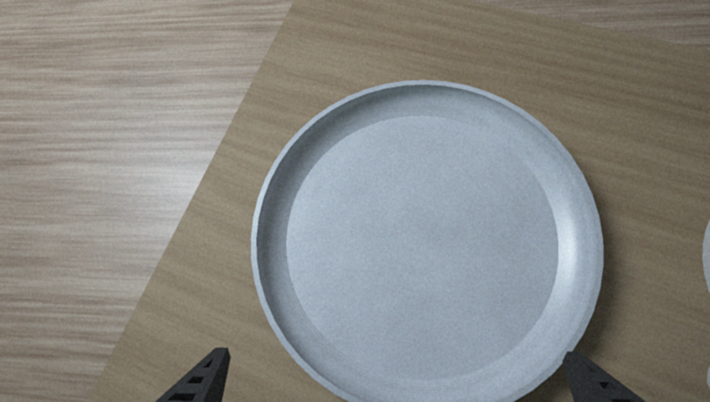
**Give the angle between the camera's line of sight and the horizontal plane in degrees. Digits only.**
71

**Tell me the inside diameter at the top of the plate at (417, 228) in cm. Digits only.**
13.2

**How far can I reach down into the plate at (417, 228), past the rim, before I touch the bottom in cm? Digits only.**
1.0

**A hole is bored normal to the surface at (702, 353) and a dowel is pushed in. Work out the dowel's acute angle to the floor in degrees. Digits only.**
90

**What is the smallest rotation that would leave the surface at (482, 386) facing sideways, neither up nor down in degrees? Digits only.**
54

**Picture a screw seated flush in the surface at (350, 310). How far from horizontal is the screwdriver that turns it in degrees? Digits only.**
90

